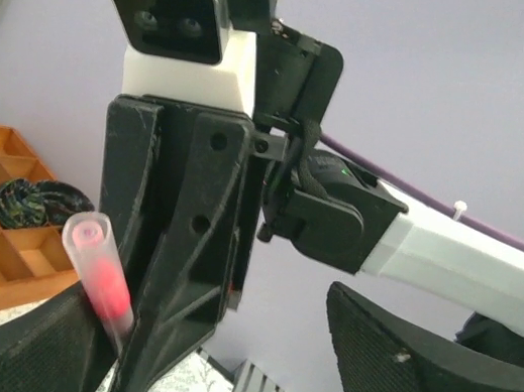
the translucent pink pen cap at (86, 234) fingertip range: 0.052 meters
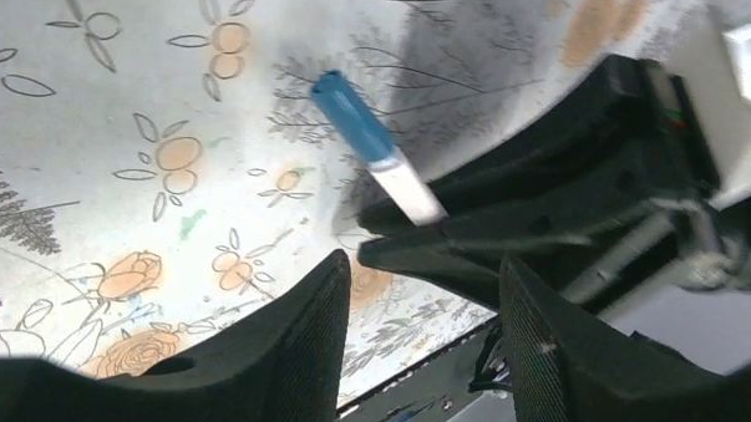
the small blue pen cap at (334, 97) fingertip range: 0.053 meters
